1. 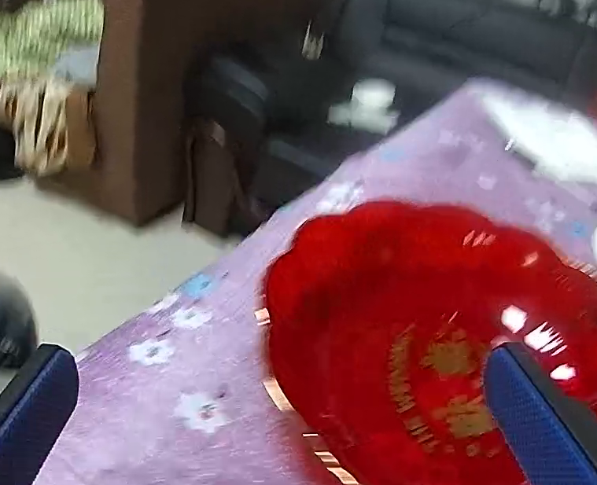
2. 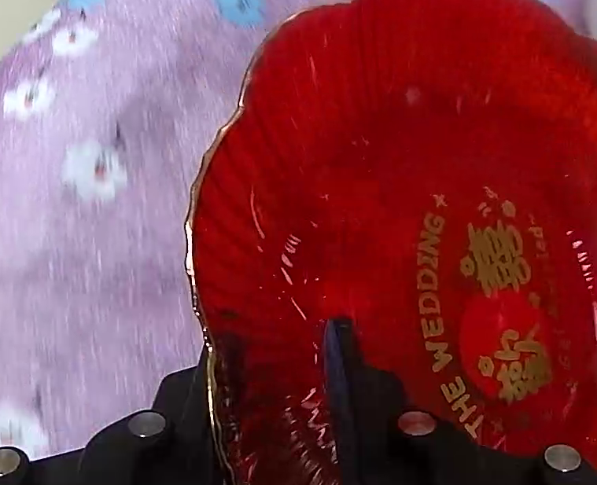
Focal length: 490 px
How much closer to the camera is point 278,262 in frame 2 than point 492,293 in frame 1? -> 15.2cm
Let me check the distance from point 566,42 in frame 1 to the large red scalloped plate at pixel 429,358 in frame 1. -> 141.5cm
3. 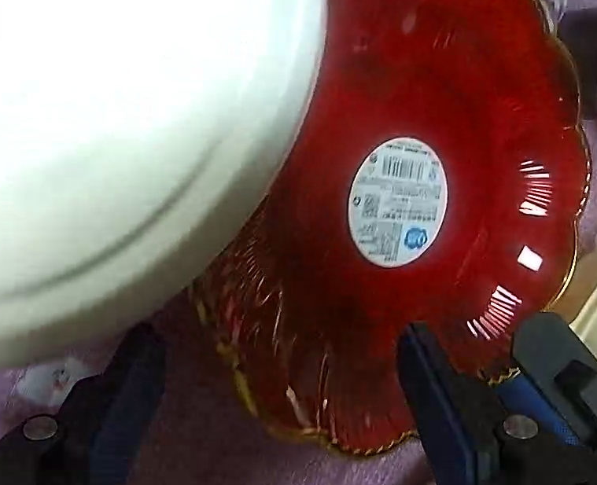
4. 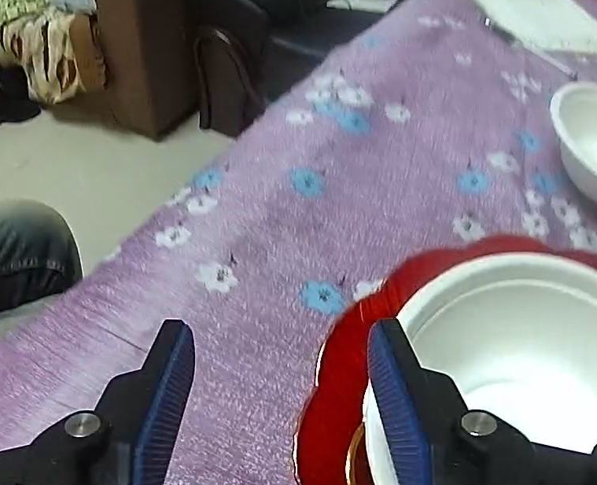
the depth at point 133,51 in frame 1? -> 111.5cm
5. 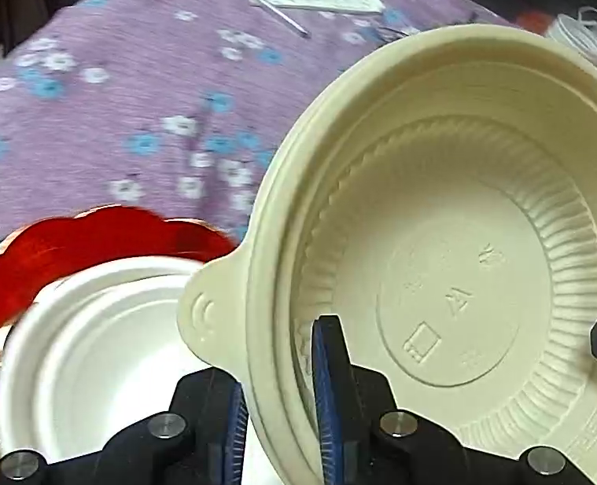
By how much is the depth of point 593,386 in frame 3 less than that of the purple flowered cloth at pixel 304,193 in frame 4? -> 19.1cm
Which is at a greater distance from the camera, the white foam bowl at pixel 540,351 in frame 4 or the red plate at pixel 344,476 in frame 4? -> the white foam bowl
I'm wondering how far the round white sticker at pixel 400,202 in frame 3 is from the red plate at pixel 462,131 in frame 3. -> 3.6cm
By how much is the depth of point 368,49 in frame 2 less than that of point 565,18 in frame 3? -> 8.4cm
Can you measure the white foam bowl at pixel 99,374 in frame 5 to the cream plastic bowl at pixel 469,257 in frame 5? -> 18.7cm
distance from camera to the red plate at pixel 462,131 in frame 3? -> 16.4cm
